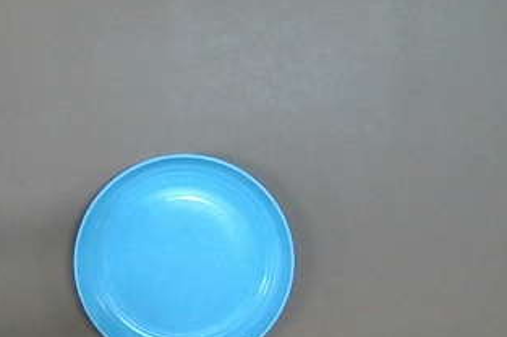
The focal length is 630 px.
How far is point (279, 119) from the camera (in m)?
0.56
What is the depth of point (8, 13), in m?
0.55
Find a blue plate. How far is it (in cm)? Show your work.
Pixel: (183, 248)
Edges: (75, 261), (293, 261)
Size in the image = 293 - 75 = 218 px
Physical size ~ 19.7 cm
Depth = focal length * physical size / size in the image = 630 * 19.7 / 218 = 56.9 cm
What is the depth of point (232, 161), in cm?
57.0
